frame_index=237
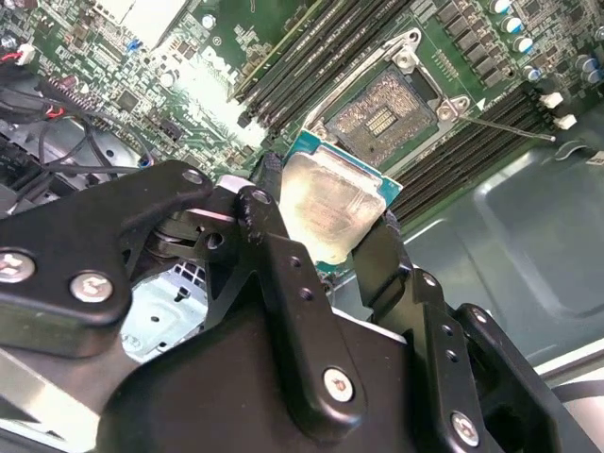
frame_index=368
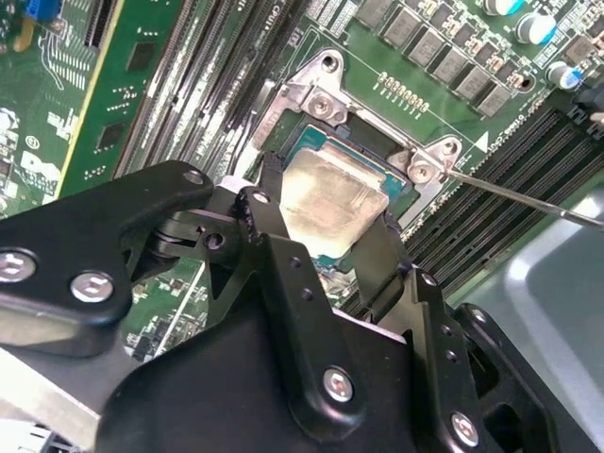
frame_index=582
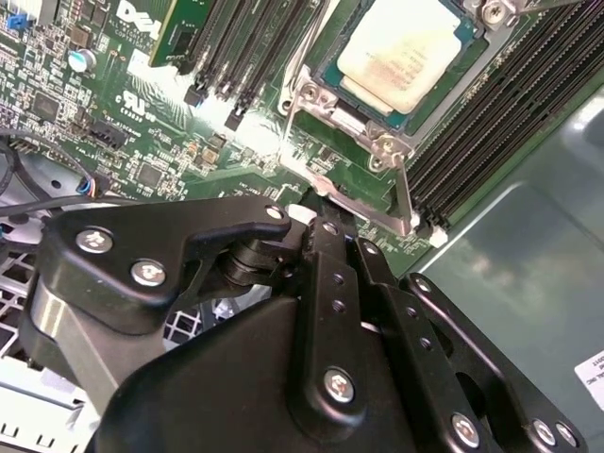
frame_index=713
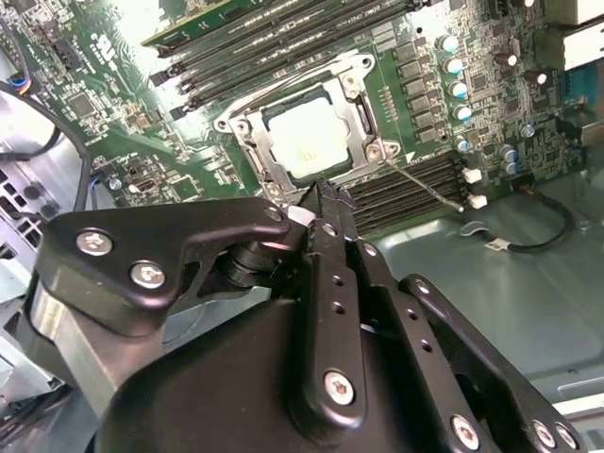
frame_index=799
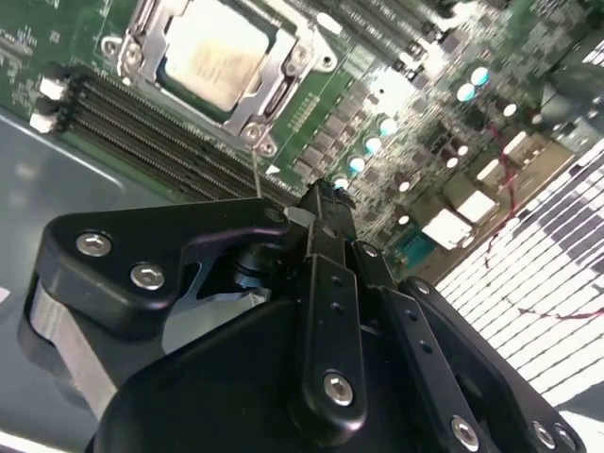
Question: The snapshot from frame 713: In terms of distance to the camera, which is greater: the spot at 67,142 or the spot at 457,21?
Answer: the spot at 67,142

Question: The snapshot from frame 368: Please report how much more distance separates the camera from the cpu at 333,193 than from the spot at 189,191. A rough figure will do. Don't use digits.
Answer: four centimetres

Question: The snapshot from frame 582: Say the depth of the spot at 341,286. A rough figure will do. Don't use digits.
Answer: nine centimetres

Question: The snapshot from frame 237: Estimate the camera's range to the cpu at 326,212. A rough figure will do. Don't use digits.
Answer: fifteen centimetres

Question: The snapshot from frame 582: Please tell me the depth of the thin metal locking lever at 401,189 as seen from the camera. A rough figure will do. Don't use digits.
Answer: twenty centimetres

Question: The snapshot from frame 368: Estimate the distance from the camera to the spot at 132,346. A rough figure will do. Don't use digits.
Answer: twenty-one centimetres

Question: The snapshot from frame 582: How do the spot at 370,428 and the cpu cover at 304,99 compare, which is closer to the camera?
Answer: the spot at 370,428

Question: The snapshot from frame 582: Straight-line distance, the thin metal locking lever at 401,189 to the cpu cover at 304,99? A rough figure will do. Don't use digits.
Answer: seven centimetres

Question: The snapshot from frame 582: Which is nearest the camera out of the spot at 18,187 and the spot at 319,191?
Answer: the spot at 319,191

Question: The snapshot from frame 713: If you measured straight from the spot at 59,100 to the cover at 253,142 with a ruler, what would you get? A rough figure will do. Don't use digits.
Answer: twelve centimetres

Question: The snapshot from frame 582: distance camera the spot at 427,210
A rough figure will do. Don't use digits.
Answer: twenty centimetres

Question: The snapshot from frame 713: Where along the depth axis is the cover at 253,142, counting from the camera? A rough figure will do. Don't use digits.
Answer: twenty-three centimetres

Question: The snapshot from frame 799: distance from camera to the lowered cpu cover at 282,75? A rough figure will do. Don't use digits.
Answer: nineteen centimetres

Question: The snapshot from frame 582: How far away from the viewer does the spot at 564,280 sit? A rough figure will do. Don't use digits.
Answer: fifteen centimetres

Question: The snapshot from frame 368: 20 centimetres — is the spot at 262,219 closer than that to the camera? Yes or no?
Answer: yes

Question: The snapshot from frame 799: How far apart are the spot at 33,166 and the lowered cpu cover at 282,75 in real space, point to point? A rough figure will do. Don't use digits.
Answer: fourteen centimetres

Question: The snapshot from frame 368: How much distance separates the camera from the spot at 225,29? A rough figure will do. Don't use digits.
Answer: twelve centimetres

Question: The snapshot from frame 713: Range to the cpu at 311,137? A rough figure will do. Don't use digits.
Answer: twenty-three centimetres

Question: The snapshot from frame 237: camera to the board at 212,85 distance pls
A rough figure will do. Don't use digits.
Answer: twenty-five centimetres

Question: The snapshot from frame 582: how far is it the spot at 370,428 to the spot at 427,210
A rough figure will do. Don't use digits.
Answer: fifteen centimetres

